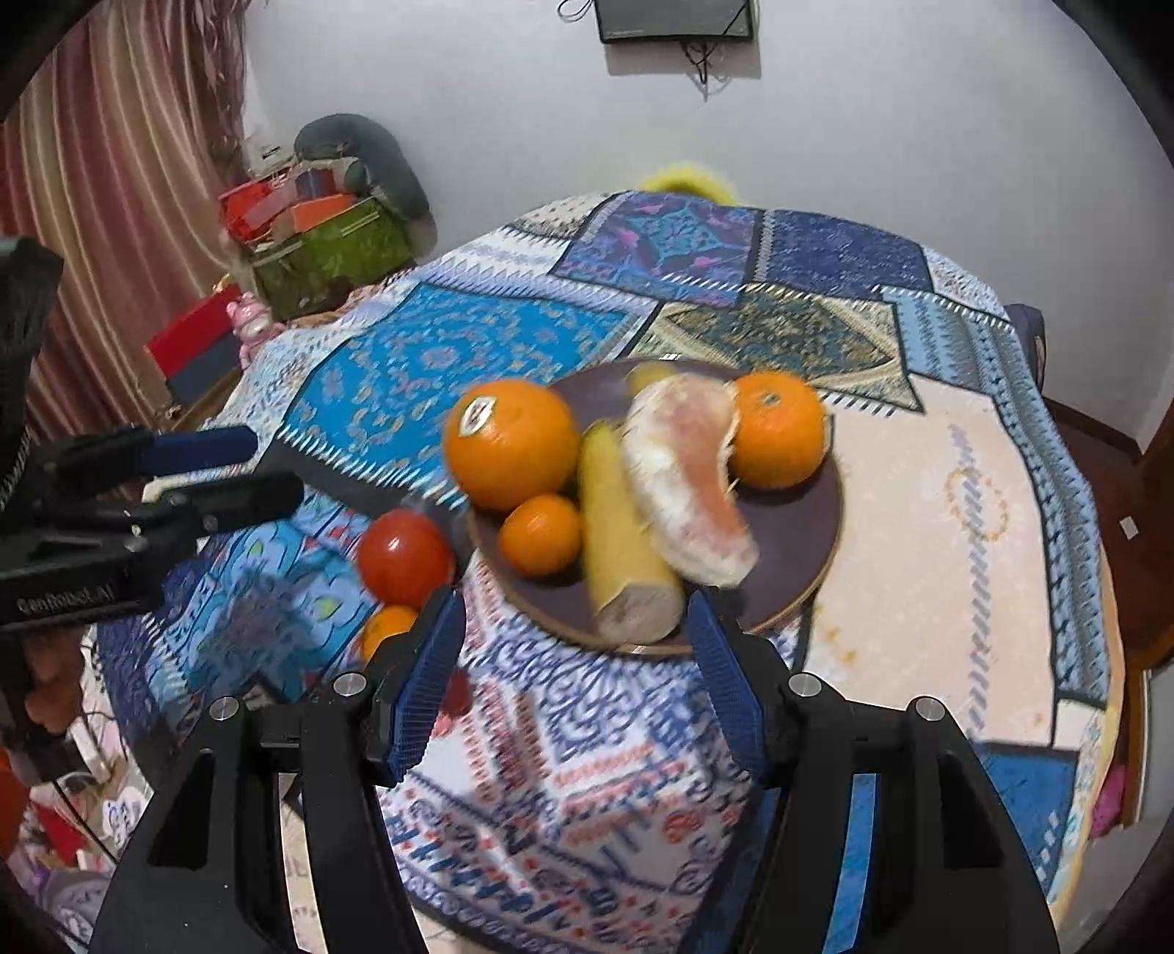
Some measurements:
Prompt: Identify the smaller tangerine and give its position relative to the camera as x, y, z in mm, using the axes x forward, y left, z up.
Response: (189, 13, -20)

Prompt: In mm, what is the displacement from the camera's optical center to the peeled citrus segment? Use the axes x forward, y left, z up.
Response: (166, -43, 3)

